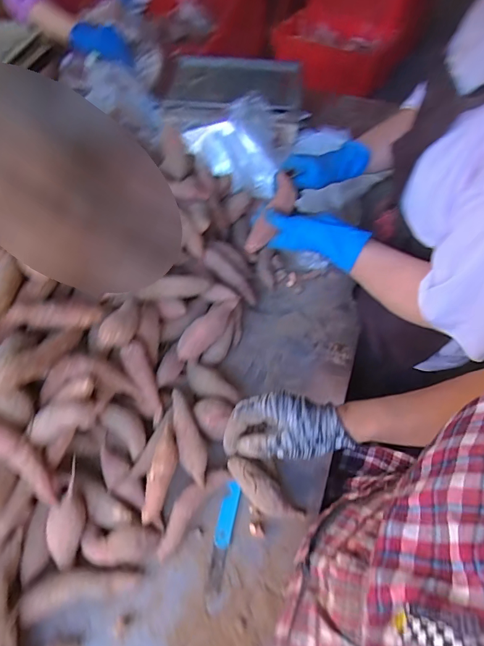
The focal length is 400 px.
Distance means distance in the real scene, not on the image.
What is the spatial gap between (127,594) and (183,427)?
7.69 inches

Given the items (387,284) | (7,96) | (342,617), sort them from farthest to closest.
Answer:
(7,96) > (387,284) > (342,617)

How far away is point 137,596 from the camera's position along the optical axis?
462mm

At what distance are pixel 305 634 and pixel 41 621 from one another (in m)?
0.304

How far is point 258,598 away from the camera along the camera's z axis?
0.468m

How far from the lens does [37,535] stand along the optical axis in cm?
47.8

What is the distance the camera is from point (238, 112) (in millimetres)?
898

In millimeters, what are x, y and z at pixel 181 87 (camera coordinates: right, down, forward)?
(-162, -627, 1072)

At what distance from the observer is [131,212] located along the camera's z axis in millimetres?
706

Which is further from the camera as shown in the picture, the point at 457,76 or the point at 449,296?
the point at 457,76

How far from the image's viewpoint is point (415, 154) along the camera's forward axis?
53.3 centimetres

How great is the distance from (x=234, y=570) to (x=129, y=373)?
28.0cm

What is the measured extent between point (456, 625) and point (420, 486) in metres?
0.087

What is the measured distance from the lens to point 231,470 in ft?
1.728

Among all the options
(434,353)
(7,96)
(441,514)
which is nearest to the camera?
(441,514)

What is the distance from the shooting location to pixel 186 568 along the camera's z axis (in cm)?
47.8

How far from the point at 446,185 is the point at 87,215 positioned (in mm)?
471

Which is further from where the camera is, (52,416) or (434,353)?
(434,353)

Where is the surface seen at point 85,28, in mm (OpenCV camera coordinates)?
(-419, -789, 1078)

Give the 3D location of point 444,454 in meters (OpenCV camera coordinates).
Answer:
(0.132, 0.086, 0.263)

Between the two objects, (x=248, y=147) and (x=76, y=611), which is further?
(x=248, y=147)

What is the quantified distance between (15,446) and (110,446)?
117mm

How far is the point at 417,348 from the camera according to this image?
663mm
